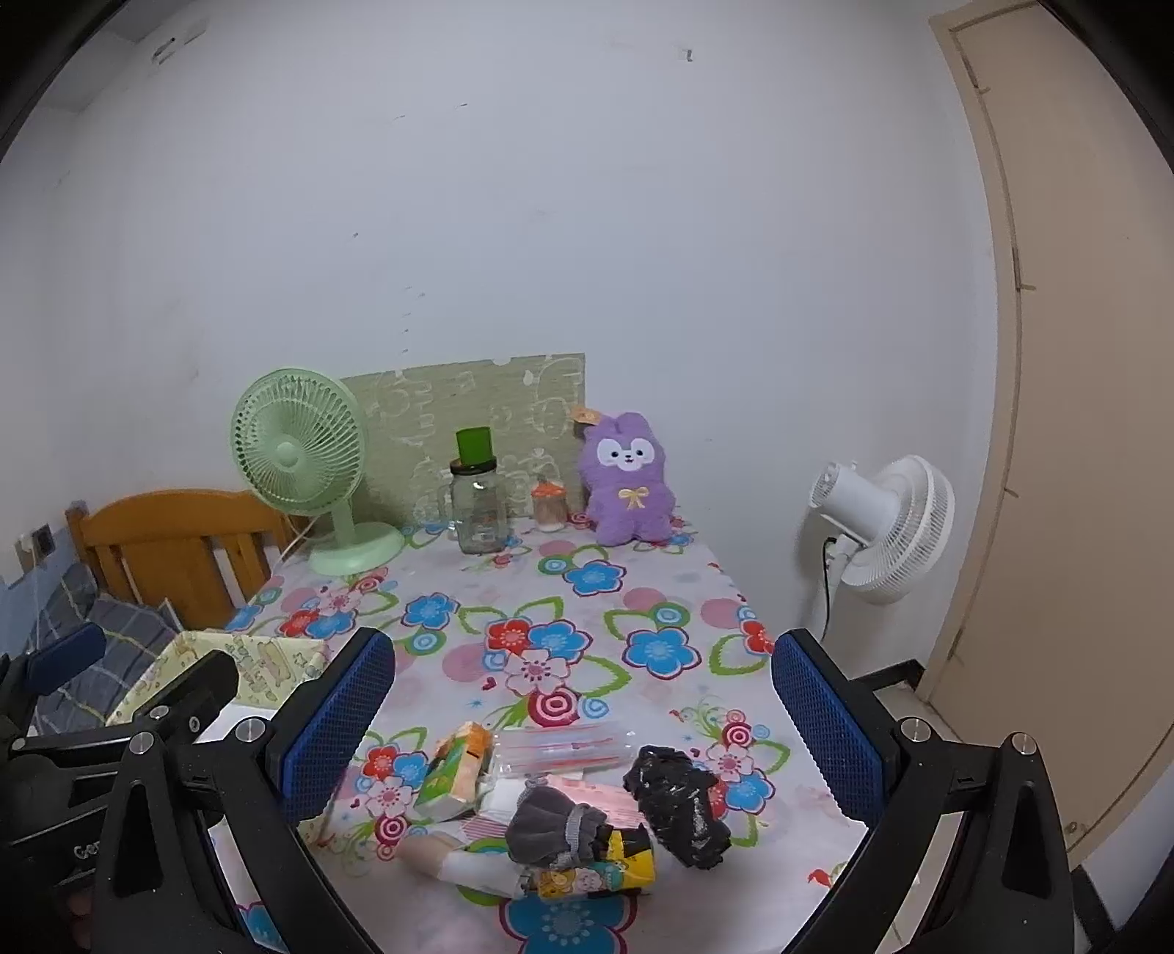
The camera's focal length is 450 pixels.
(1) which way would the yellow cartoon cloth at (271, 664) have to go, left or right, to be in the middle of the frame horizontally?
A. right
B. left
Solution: A
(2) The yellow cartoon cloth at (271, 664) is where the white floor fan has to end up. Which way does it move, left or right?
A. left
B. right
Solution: A
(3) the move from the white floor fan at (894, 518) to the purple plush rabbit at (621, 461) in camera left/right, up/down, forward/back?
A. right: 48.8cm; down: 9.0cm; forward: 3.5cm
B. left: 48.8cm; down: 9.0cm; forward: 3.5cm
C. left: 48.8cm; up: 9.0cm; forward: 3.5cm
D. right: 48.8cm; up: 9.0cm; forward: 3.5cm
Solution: C
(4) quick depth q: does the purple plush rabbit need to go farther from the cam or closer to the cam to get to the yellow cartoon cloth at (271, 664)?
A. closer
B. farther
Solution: A
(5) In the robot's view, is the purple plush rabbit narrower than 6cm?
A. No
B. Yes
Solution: A
